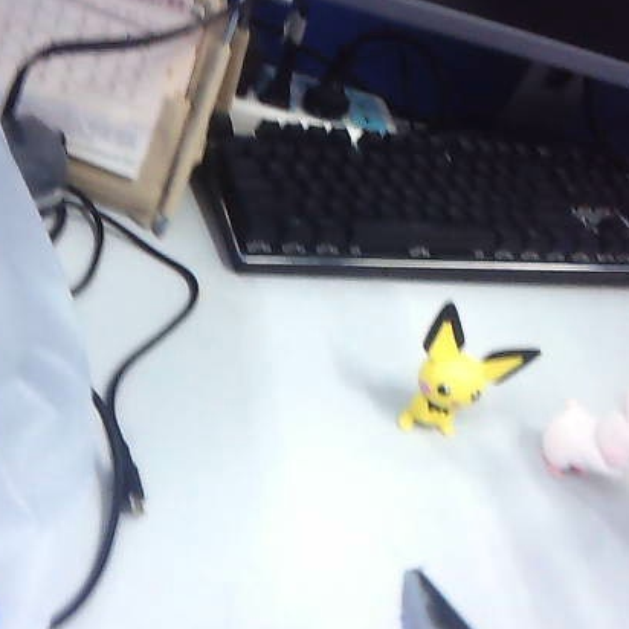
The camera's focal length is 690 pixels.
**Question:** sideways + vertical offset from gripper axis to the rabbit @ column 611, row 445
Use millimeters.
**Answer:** right 184; down 154

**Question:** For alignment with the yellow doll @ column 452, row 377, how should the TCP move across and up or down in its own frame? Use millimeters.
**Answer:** right 104; down 123

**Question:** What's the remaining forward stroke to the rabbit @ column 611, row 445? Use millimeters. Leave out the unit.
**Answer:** 210

